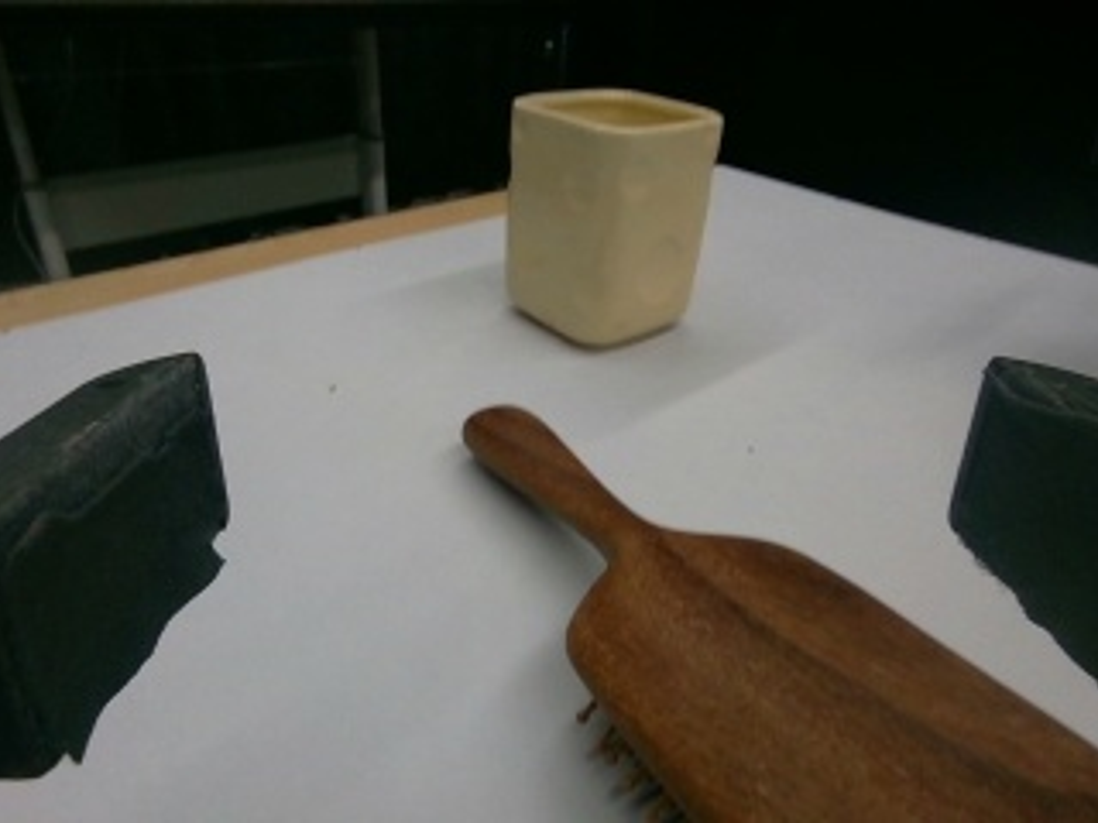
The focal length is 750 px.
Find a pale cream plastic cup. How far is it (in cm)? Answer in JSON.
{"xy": [612, 145], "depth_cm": 32.2}
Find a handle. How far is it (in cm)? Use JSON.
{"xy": [512, 440], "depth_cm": 27.2}
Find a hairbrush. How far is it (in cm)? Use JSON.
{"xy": [794, 711], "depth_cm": 17.1}
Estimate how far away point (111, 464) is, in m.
0.068
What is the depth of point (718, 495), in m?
0.290
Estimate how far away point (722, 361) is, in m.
0.384
